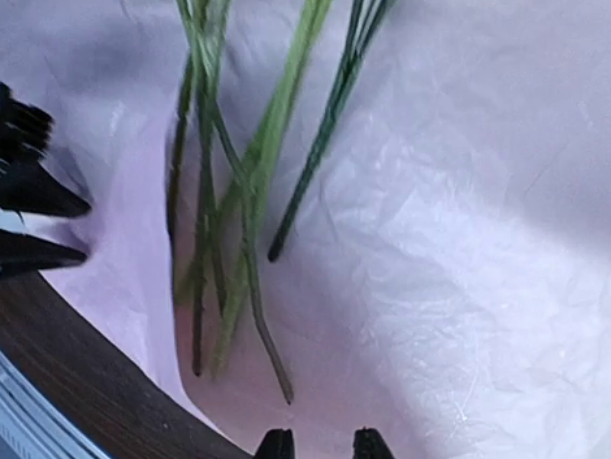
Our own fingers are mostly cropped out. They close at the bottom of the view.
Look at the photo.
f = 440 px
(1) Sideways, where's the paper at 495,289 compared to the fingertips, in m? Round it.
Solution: It comes to 0.08 m right.
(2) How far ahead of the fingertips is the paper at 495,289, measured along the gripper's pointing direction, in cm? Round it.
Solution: Estimated 9 cm.
